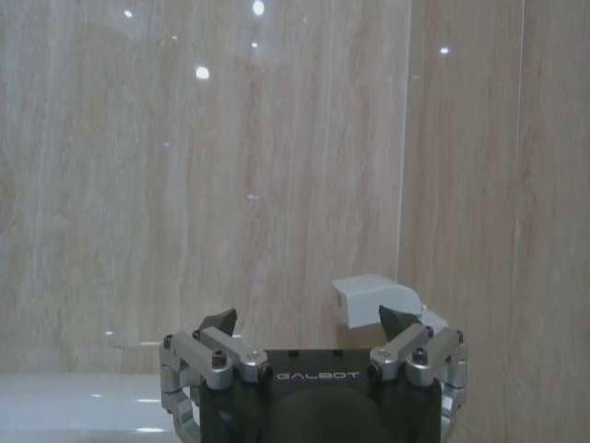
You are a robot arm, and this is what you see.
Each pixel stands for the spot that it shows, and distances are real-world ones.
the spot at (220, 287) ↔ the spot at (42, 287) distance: 23.6 centimetres
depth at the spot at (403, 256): 49.2 centimetres
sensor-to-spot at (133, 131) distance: 44.1 centimetres
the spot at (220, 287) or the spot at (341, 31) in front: the spot at (220, 287)
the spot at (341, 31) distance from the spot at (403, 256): 30.9 centimetres
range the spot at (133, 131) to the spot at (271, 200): 22.0 centimetres
